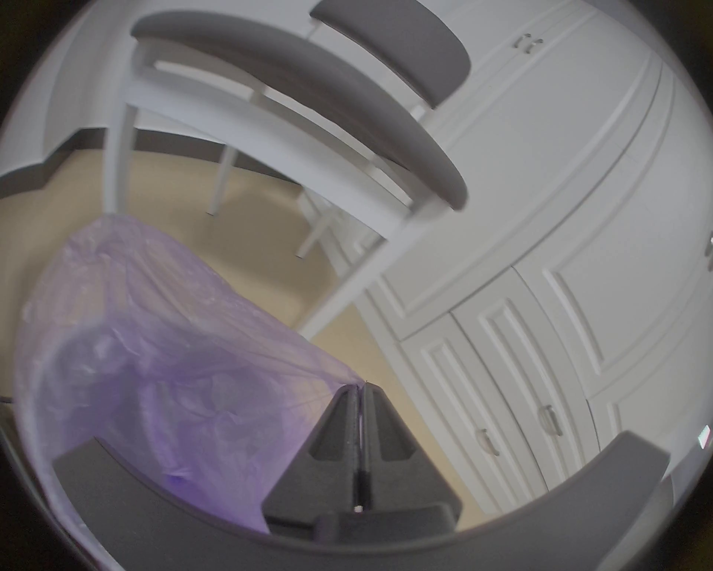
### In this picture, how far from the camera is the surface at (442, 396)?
Approximately 18.7 in.

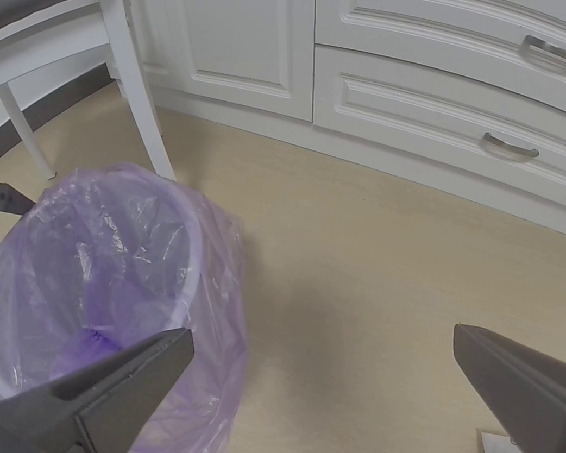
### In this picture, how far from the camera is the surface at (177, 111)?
Approximately 32.6 in.

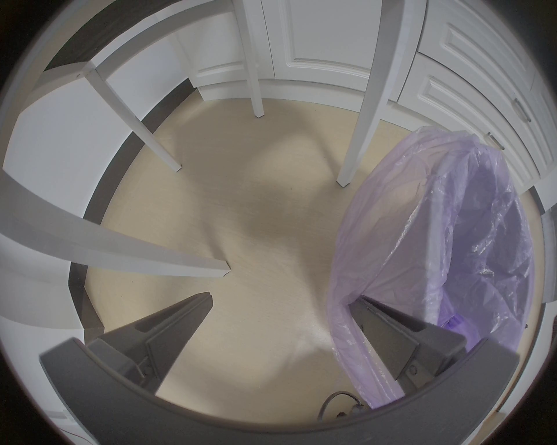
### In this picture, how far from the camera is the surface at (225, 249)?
Approximately 12.4 in.

